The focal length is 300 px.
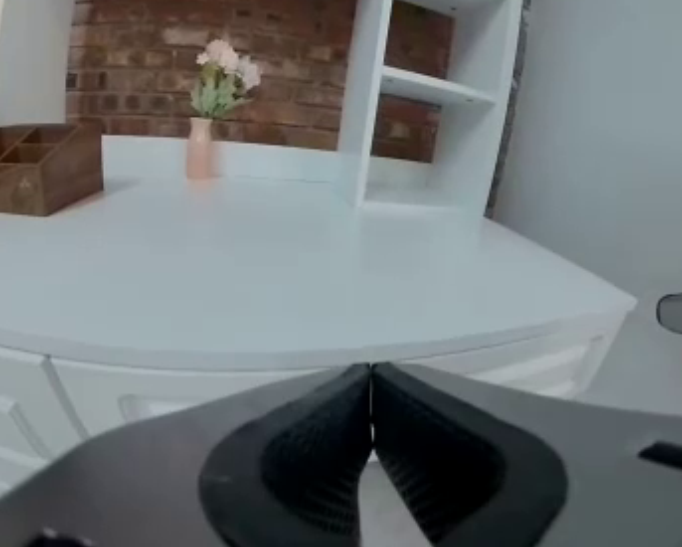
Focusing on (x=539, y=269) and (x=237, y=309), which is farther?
(x=539, y=269)

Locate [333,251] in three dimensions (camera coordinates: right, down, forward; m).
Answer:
(-0.010, -0.026, 0.355)

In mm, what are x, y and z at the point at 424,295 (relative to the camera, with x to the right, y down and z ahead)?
(80, 22, 285)

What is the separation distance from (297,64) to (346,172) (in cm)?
34.9

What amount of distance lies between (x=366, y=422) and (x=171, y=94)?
0.83 metres

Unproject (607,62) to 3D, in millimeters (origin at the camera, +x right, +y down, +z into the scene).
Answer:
(677, -507, 471)

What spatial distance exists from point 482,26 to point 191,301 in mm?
761

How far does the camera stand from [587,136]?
583 mm

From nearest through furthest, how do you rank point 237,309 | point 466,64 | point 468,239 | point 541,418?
point 541,418
point 237,309
point 468,239
point 466,64

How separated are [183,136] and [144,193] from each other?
1.006ft

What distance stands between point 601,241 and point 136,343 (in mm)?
888

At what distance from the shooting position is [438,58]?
69.0 centimetres

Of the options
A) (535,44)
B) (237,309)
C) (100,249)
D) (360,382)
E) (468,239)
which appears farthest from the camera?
(535,44)

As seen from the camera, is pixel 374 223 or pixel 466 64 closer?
pixel 374 223

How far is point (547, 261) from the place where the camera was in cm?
40.2

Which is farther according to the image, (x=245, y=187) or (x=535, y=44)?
(x=535, y=44)

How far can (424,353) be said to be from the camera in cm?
22.7

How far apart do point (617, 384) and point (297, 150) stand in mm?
976

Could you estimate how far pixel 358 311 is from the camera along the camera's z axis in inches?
9.88

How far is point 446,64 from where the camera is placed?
702 mm

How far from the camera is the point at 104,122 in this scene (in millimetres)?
612

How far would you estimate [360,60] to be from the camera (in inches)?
19.74

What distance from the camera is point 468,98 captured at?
1.659 ft
